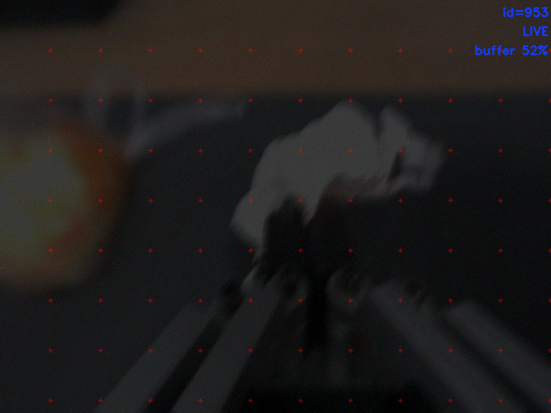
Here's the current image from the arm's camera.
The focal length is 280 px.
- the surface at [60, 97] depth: 24.6 cm
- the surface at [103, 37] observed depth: 29.9 cm
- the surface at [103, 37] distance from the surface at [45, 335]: 25.3 cm
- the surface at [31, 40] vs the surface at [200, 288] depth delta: 16.3 cm
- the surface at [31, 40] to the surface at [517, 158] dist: 45.7 cm
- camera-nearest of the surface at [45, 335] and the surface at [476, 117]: the surface at [45, 335]
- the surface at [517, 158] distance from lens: 16.9 cm
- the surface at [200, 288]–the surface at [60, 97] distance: 21.0 cm
